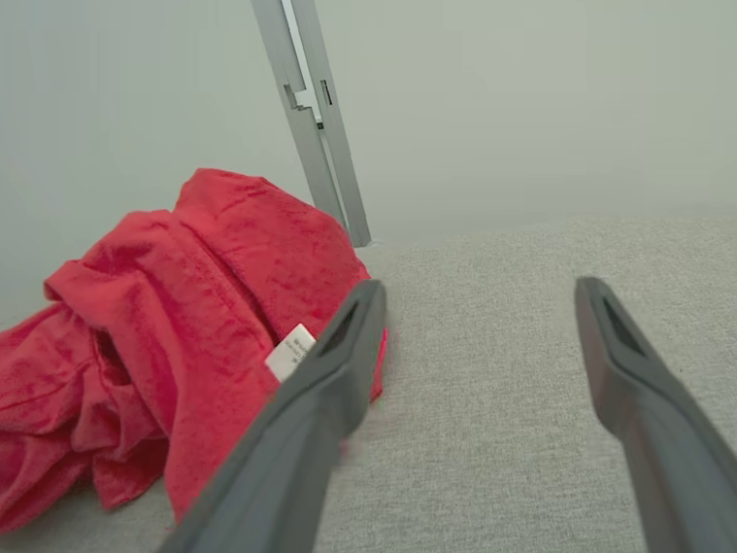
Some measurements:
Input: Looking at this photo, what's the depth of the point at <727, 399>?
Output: 22.5 cm.
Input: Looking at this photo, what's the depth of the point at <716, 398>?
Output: 22.8 cm.
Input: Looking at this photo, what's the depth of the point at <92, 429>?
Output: 24.8 cm.
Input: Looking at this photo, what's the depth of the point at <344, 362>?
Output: 8.7 cm.
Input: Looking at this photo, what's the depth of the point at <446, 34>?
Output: 63.6 cm.
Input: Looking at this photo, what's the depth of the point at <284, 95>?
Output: 71.8 cm.
